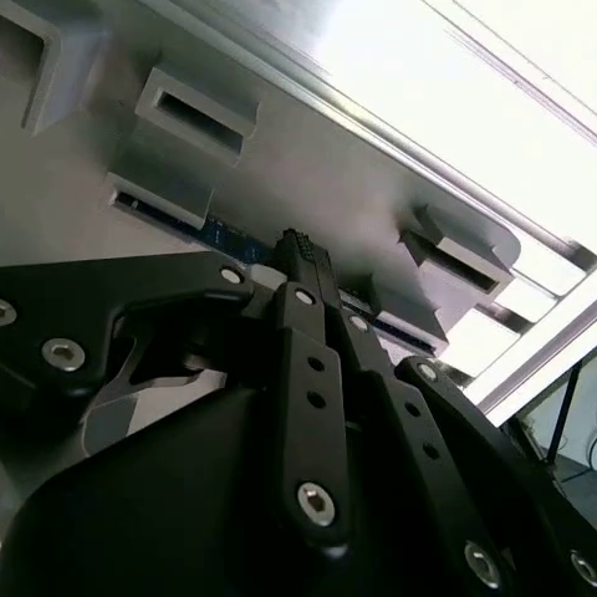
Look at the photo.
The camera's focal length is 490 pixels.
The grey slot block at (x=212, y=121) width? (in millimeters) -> 16mm
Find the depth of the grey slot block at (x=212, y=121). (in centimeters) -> 15.9cm
